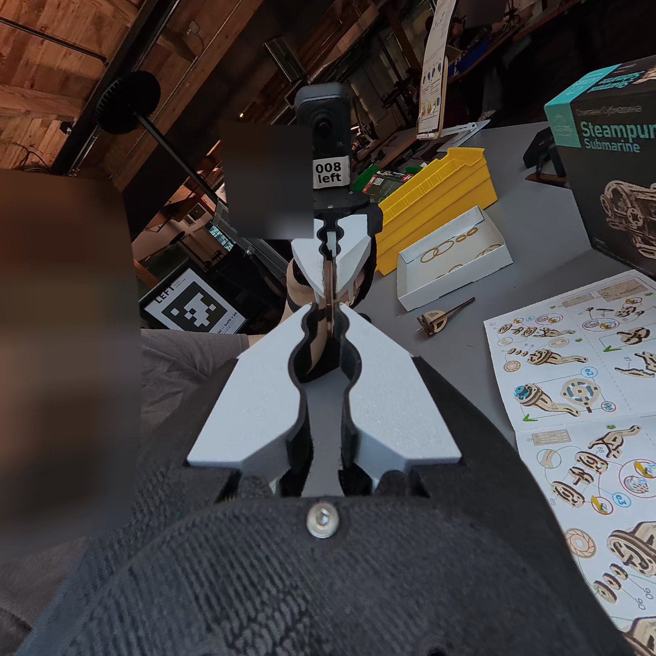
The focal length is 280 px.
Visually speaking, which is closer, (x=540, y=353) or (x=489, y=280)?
(x=540, y=353)

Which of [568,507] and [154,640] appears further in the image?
[568,507]

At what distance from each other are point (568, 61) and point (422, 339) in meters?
4.334

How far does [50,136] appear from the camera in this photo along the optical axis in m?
3.567

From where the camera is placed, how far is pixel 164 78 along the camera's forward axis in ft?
13.446

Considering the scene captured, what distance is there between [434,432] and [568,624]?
3.6cm

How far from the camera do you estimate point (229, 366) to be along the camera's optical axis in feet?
0.302

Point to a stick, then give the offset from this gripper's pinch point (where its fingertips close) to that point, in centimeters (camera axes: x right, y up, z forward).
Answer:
(440, 319), offset (16.1, -0.1, 23.7)

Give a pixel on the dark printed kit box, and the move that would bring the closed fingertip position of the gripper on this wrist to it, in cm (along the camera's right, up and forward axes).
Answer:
(617, 170), offset (22.9, 11.0, 6.3)

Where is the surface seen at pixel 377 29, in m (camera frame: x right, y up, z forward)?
(0.884, 5.304, 4.892)

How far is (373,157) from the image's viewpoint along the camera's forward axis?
2170mm

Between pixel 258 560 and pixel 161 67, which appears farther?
pixel 161 67

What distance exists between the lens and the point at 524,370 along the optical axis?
257mm

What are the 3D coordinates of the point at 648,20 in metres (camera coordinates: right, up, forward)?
(2.760, 2.651, 2.371)

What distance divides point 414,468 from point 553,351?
0.267 m

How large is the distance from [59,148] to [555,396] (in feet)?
19.345

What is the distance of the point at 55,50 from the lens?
2.779 m

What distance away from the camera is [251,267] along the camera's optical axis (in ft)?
5.114

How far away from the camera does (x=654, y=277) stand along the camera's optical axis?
0.250 metres
